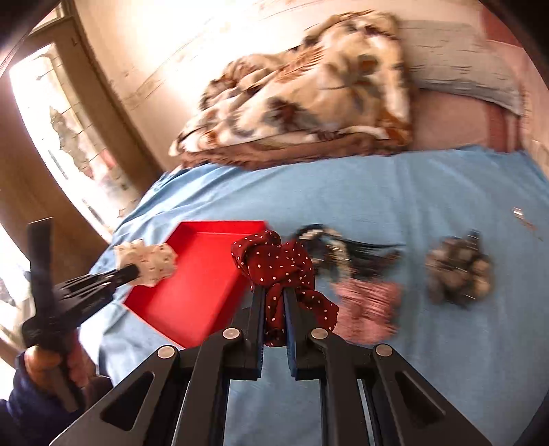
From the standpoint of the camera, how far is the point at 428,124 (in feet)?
1.141

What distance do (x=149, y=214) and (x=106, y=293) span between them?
60.1cm

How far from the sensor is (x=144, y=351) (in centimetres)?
26.9

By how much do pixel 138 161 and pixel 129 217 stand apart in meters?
0.576

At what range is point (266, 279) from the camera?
11.5 cm

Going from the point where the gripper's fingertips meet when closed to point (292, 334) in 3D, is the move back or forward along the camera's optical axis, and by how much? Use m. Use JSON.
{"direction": "back", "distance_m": 0.055}

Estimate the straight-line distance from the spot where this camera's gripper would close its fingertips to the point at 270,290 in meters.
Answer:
0.021

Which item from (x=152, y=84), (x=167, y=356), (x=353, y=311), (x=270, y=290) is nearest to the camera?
(x=167, y=356)

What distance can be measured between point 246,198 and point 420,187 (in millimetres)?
376

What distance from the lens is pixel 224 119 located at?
0.555 meters

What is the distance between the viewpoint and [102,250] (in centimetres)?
87.8

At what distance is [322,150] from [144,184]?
1123mm

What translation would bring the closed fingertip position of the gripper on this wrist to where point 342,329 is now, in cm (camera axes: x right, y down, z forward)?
(7.2, 5.8, 6.2)

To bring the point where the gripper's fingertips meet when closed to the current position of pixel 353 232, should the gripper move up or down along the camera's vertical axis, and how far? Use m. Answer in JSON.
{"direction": "up", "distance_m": 0.043}

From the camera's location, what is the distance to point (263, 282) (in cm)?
11.4

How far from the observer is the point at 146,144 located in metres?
1.074

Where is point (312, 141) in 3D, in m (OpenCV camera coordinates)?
(0.103, -0.234, 0.476)

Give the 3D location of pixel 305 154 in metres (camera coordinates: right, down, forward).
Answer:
(0.088, -0.211, 0.509)

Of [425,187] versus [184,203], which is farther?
[184,203]

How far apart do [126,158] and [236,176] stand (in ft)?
2.957

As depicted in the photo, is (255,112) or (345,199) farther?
(255,112)

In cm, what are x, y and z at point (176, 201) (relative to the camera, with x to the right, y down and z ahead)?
(-30.4, -11.4, 62.7)

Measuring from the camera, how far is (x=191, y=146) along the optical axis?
66.2 centimetres

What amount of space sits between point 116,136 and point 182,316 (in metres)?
1.210

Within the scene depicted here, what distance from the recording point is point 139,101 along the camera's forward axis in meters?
0.916

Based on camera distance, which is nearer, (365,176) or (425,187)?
(425,187)

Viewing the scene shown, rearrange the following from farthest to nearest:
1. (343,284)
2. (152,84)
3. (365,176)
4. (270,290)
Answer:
(152,84) > (365,176) > (343,284) > (270,290)
